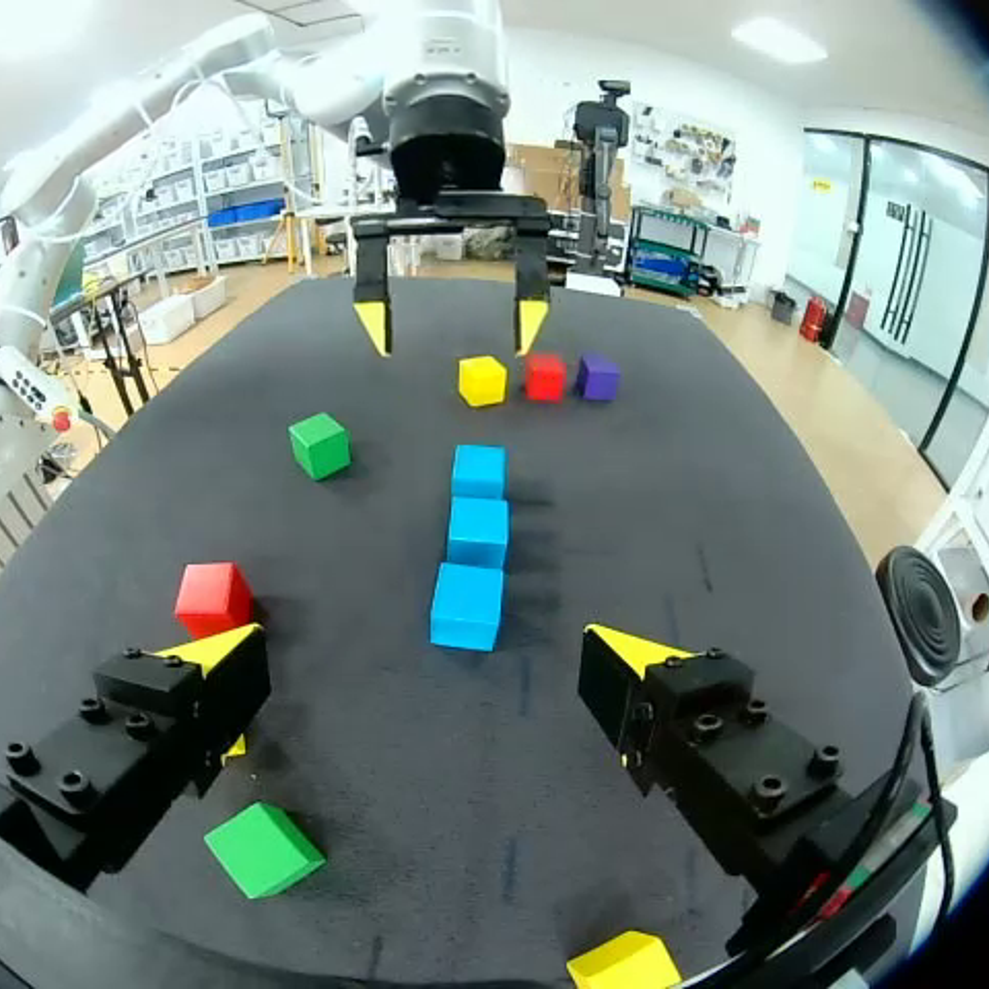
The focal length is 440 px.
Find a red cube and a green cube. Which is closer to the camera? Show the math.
Red cube: at (213, 606), depth ≈ 17.7 cm
Green cube: at (318, 437), depth ≈ 27.8 cm
Compare the depths: 17.7 < 27.8
Closer: red cube
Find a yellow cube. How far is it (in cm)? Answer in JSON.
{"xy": [483, 380], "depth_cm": 35.1}
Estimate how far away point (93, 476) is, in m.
0.289
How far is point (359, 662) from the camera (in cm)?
19.2
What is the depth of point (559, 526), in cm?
25.8
